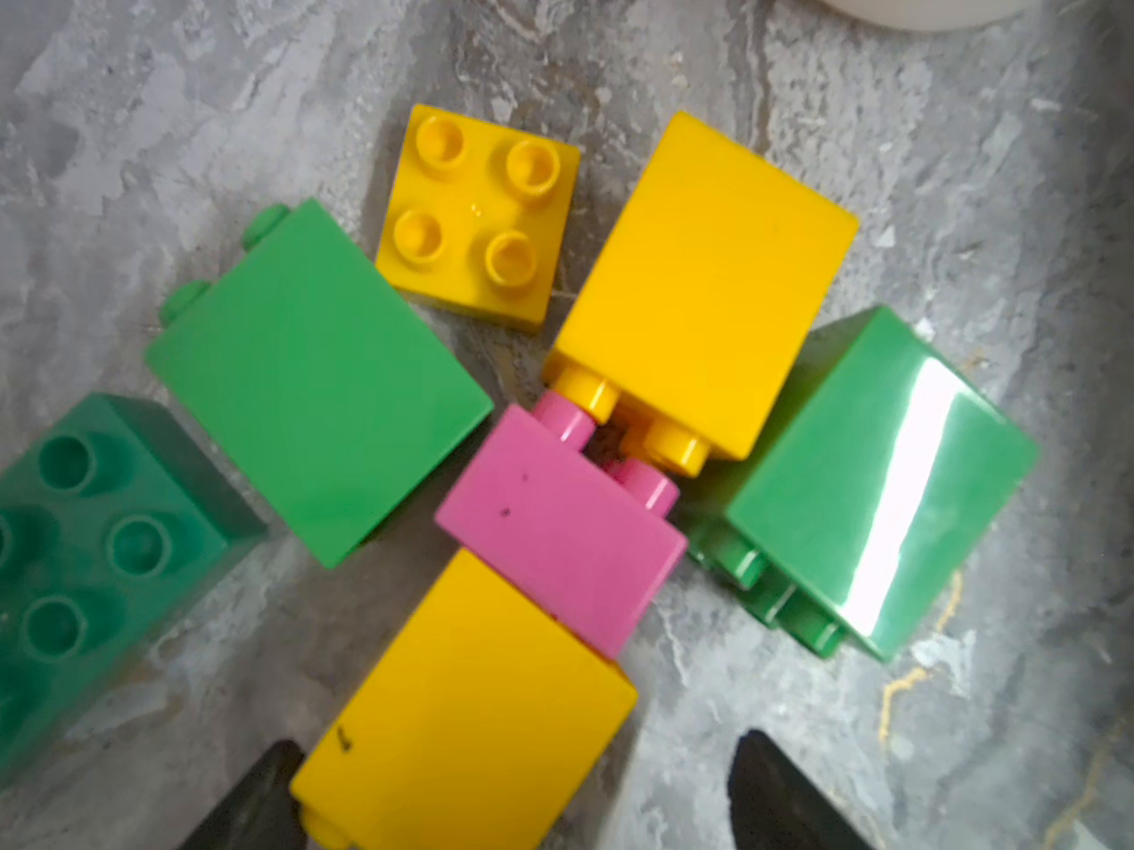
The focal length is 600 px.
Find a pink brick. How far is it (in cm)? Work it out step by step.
Pixel: (561, 524)
Edges: (481, 446), (659, 587)
Apparent span = sqrt((659 - 481)^2 + (587 - 446)^2) = 227 px
Actual span: about 3.1 cm
Distance = focal length * actual span / apparent span = 600 * 3.1 / 227 = 8.2 cm
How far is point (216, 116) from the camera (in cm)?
11.6
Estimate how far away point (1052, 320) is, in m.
0.123
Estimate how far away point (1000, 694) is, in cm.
11.9
